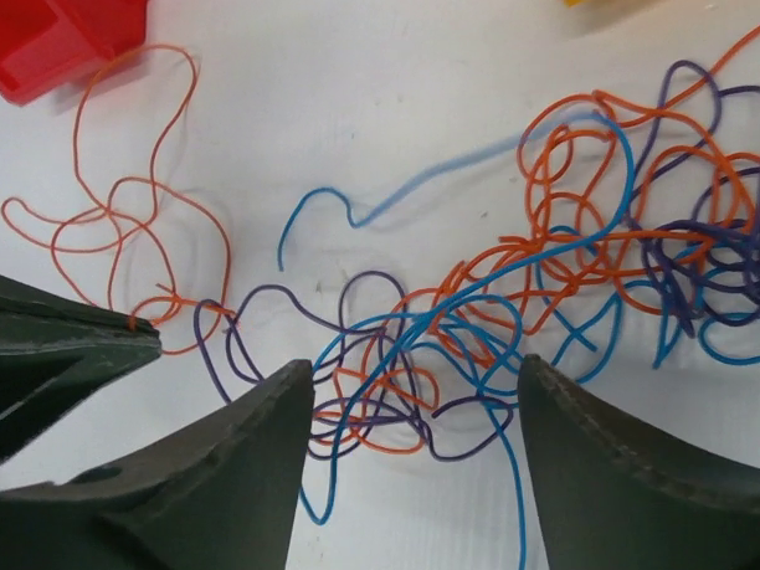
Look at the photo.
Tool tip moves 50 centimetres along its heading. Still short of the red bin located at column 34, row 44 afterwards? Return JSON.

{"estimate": false}

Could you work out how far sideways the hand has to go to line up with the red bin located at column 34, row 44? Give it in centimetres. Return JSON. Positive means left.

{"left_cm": 23.3}

